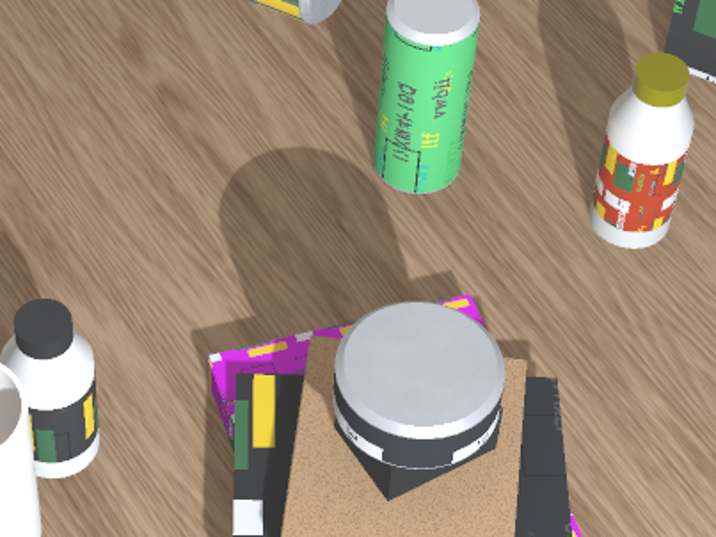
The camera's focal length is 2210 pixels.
The bottle seen at 55,386 or the surface at 437,171, farther from camera?
The surface at 437,171
How far do you reckon the can seen at 418,384 is from the surface at 217,79?
About 36.8 centimeters
How far is the bottle seen at 55,386 from the surface at 73,100?
About 28.9 centimeters
